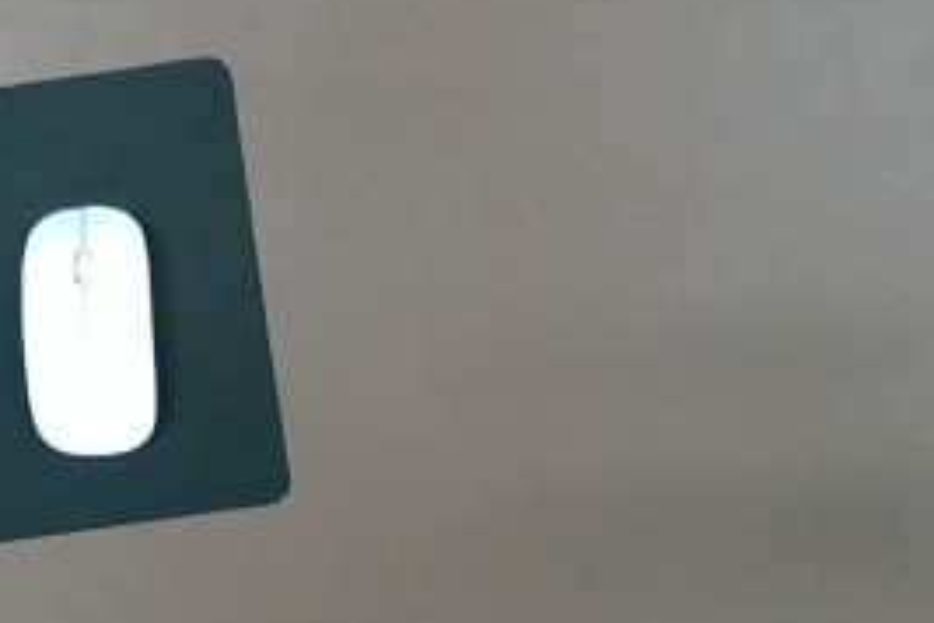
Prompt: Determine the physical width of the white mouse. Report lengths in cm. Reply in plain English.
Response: Somewhere near 5.7 centimeters.

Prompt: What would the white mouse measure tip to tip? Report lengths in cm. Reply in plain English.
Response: Around 11.3 centimeters long.

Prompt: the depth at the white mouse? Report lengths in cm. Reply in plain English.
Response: The white mouse sits about 61.3 centimeters away.

